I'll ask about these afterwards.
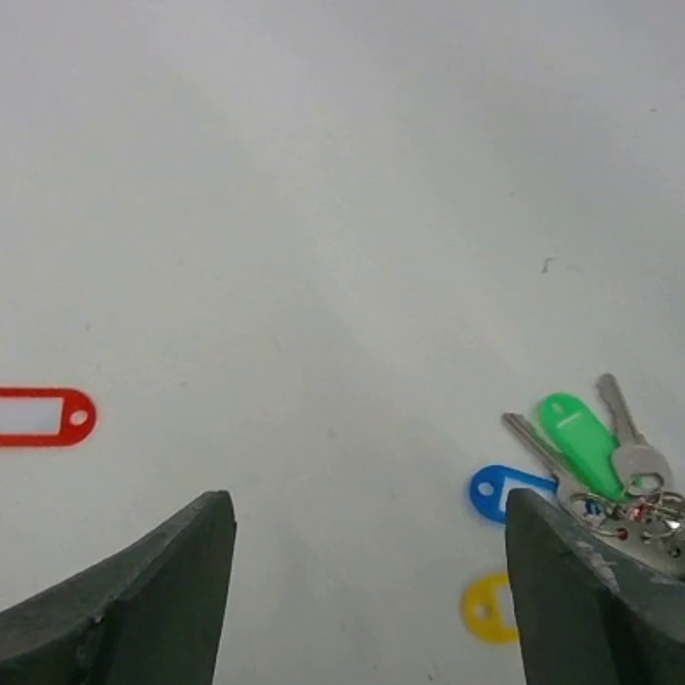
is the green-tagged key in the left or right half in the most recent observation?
right
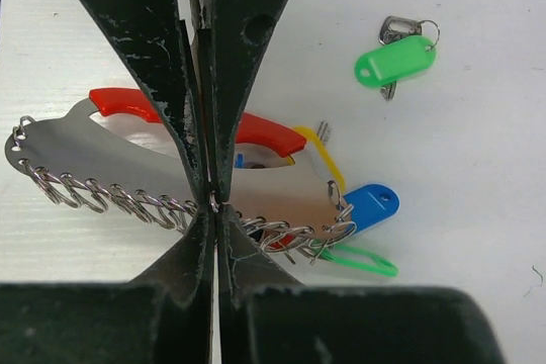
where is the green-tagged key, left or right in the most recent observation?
right
